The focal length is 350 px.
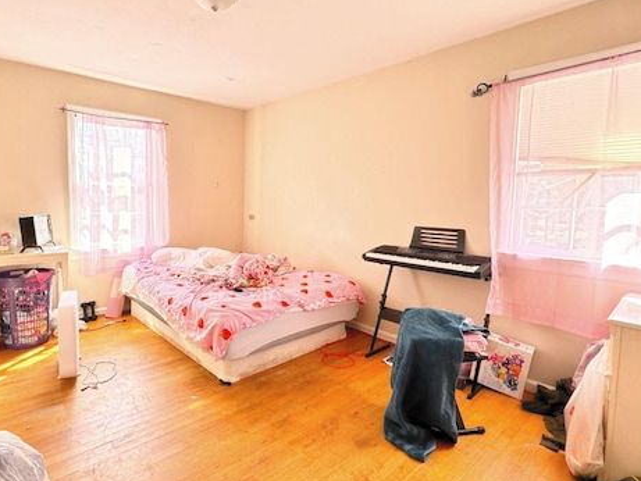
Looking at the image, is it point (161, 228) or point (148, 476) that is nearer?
point (148, 476)

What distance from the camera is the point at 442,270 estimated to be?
2.71 meters

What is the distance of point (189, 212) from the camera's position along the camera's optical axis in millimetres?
4302

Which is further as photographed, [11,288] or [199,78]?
[199,78]

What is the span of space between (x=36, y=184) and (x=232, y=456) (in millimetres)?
3123

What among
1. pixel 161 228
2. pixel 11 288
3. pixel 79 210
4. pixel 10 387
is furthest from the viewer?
pixel 161 228

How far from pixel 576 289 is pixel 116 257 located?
4011mm

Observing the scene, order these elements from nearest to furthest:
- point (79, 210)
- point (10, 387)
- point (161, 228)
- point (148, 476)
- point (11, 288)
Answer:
point (148, 476), point (10, 387), point (11, 288), point (79, 210), point (161, 228)

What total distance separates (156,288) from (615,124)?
3435 millimetres

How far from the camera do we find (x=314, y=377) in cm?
267

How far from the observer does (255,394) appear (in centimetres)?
238

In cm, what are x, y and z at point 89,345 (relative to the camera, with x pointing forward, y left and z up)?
(290, 207, -93)

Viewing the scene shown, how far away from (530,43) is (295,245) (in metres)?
2.83

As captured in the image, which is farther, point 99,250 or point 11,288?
point 99,250

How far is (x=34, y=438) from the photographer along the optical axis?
174 centimetres

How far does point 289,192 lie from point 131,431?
9.92 ft

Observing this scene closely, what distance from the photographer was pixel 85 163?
3273 mm

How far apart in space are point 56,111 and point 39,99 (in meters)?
0.17

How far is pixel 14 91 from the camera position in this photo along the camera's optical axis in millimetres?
2866

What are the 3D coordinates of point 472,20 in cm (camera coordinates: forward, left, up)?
(256, -102, 153)

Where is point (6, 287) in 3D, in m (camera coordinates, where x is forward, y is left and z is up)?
(2.64, 2.66, -0.39)

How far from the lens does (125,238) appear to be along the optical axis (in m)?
3.66

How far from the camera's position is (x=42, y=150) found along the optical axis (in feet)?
10.1
